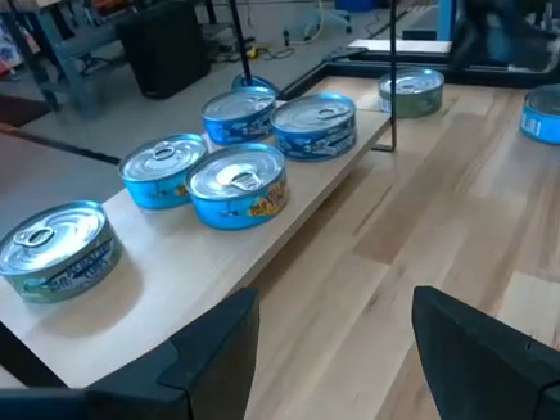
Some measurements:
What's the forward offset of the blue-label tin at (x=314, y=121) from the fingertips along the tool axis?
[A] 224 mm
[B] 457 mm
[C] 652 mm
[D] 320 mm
D

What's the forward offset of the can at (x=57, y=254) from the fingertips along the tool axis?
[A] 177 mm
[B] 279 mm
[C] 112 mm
A

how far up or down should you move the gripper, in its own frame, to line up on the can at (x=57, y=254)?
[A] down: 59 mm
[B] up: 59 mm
A

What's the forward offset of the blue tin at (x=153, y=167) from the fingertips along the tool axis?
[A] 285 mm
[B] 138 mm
A

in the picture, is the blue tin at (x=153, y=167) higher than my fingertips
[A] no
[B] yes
B

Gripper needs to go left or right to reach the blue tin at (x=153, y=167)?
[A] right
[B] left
B

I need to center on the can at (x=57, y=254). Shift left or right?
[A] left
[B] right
A

